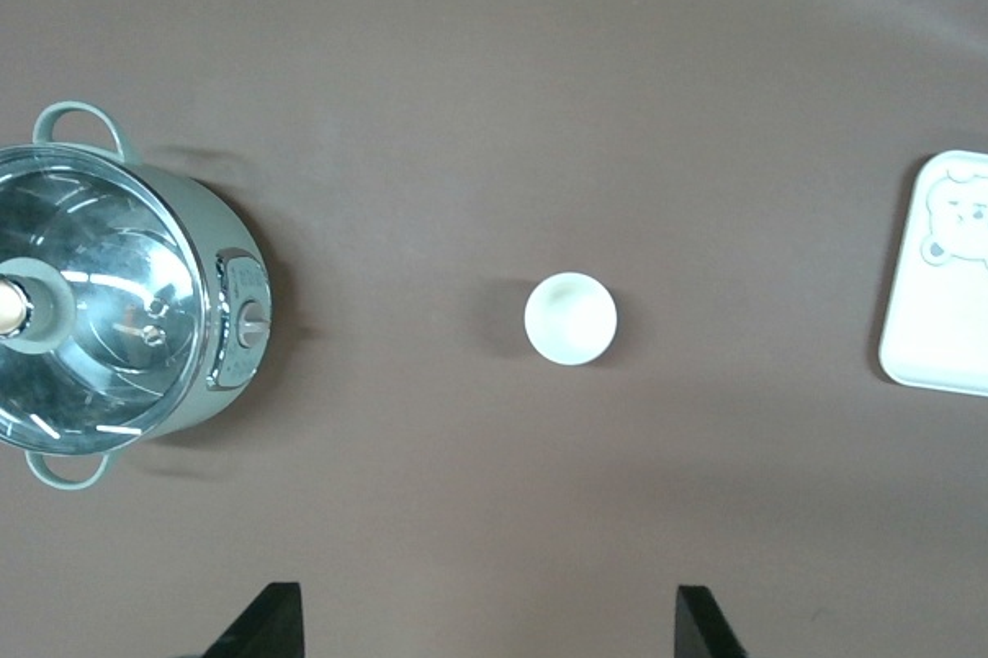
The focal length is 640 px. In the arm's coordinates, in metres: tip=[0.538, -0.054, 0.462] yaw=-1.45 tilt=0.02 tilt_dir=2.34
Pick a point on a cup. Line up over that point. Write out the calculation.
Cup: at (568, 315)
Where the gripper would land: (526, 395)
Offset right in the image ≈ 0.039 m
Offset up in the image ≈ 0.079 m
Image right, in the arm's axes = (cos(yaw), sin(yaw)) = (cos(-1.45), sin(-1.45)) = (0.121, -0.993)
Image up, in the arm's axes = (-sin(yaw), cos(yaw)) = (0.993, 0.121)
Move = offset right · image right + offset up · image up = 0.039 · (0.121, -0.993) + 0.079 · (0.993, 0.121) = (0.083, -0.029) m
Goal = tip + move = (0.538, -0.054) + (0.083, -0.029) = (0.621, -0.083) m
Distance to move = √(0.083² + (-0.029)²) = 0.088 m
Lined up before moving (within 0.02 m)? 0.088 ≥ 0.02, so no
